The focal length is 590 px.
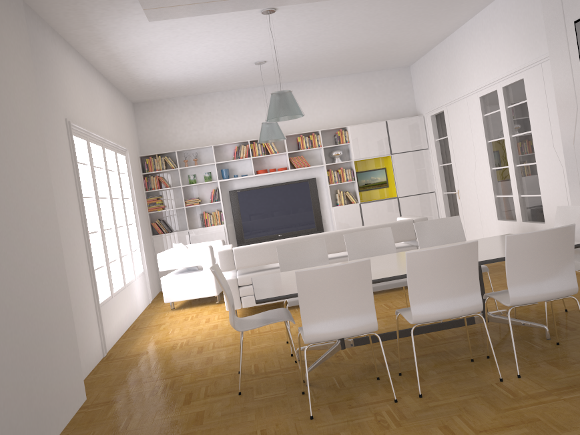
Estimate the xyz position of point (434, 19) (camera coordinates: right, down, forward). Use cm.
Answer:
(203, -278, 816)

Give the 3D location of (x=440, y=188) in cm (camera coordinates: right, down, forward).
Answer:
(279, -54, 1090)

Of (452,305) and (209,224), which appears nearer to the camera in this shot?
(452,305)

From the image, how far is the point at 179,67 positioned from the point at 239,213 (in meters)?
3.27

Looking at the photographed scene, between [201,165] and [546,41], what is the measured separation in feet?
20.6

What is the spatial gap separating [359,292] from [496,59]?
17.9ft

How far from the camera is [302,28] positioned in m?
7.64

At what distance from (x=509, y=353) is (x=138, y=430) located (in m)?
2.65

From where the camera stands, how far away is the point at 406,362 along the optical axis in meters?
4.49

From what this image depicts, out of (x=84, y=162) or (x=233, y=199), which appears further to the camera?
(x=233, y=199)

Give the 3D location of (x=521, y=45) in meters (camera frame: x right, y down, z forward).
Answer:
(2.86, -2.13, 7.16)

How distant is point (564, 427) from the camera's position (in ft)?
9.95

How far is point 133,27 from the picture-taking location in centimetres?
661

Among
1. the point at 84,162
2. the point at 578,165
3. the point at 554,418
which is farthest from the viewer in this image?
the point at 84,162

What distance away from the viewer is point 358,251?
5.68 meters

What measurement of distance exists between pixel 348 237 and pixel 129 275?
4.05 m

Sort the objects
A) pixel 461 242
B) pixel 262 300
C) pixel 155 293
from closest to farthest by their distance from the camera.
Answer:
pixel 262 300 → pixel 461 242 → pixel 155 293

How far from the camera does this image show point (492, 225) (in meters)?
8.88

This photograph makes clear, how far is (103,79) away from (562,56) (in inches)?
239

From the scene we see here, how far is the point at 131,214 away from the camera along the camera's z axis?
9.39 m

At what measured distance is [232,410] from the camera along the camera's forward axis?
160 inches

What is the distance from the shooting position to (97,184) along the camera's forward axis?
24.3 ft

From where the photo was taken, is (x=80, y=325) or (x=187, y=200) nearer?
(x=80, y=325)
